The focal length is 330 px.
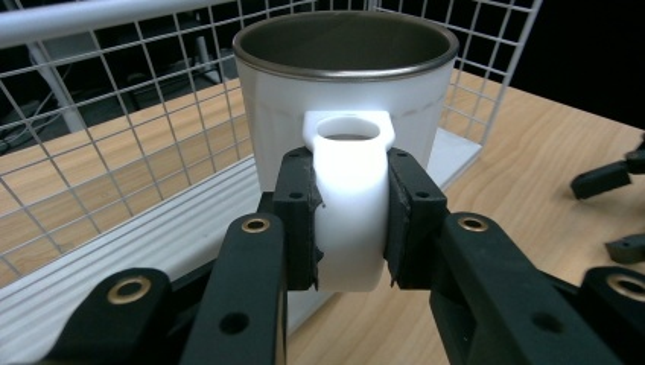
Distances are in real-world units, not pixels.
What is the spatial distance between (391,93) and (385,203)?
3.6 centimetres

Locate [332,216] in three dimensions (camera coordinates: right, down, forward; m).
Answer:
(0.003, 0.009, 0.089)

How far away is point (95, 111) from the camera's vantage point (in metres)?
1.670

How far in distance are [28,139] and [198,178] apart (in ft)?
5.554

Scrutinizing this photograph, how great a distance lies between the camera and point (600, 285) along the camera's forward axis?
0.200ft

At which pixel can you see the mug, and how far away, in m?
(343, 92), 0.102 m

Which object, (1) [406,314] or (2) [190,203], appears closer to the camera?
(1) [406,314]

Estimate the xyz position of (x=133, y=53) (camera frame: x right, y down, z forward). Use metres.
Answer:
(-0.872, -0.595, 1.517)

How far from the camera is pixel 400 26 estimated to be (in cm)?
16.3

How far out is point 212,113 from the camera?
40.0cm

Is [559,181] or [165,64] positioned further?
[165,64]

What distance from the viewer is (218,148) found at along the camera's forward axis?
344mm

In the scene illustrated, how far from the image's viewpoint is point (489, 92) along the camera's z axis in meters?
0.447

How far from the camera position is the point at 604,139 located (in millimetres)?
371

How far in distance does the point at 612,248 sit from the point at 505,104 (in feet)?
0.811

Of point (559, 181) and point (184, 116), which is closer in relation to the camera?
point (559, 181)

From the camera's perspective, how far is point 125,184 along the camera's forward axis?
0.300 meters

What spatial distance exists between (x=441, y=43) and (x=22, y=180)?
1.224 feet
